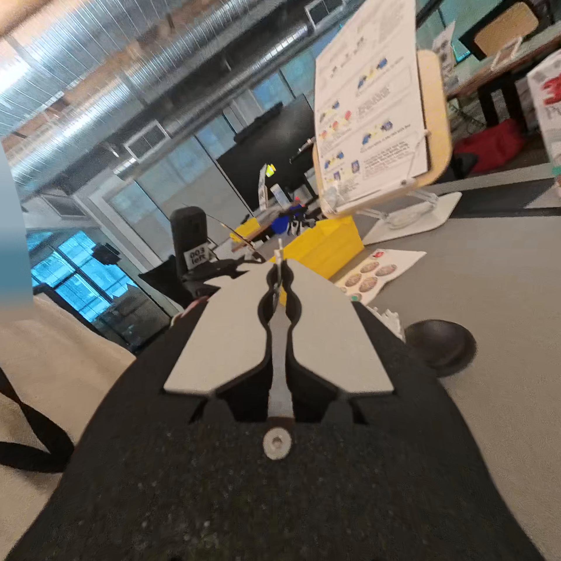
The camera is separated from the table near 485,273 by thirty-four centimetres.
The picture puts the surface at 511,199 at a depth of forty-four centimetres.
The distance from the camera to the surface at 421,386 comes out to six centimetres.
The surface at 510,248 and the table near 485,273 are six centimetres apart.
